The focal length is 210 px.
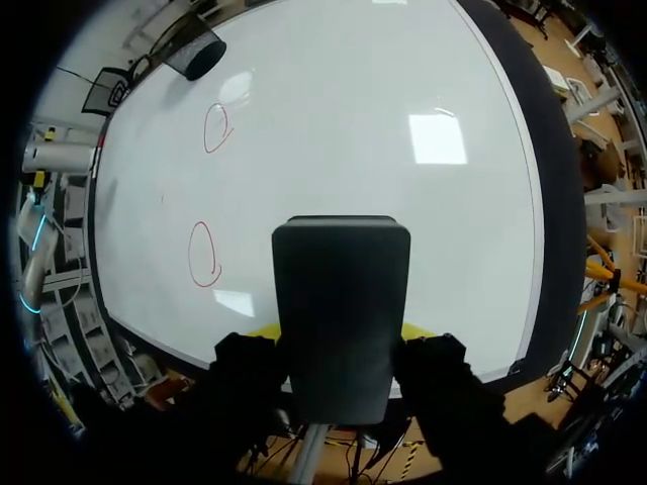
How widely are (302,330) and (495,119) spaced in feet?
0.81

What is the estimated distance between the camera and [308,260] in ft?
0.24

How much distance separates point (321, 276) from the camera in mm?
74

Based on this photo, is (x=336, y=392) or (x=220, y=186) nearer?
(x=336, y=392)

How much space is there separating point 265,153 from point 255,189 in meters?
0.04

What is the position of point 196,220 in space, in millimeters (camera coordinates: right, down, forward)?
(-158, -25, 204)

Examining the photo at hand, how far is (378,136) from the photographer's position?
16.6 centimetres

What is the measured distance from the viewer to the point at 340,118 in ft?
0.56

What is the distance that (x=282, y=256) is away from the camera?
0.07 m

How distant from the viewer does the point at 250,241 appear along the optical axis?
0.634 ft

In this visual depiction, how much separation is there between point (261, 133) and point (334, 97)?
0.262ft

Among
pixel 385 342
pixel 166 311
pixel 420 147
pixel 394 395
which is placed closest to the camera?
pixel 385 342

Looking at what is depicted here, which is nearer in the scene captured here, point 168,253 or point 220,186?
point 220,186

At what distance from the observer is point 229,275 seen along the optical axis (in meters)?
0.20

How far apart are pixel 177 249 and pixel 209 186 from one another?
0.308ft

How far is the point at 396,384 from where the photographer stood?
182mm

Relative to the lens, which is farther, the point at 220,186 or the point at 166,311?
the point at 166,311

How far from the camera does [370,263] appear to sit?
2.86 inches

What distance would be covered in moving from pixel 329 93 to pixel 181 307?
0.31 m

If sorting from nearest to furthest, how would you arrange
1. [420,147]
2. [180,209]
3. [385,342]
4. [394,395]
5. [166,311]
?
[385,342] → [420,147] → [394,395] → [180,209] → [166,311]

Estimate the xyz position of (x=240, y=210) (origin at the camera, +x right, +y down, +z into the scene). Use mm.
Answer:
(-94, -31, 192)

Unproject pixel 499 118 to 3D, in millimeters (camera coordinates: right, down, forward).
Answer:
(168, -127, 141)

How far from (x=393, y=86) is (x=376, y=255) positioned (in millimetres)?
181
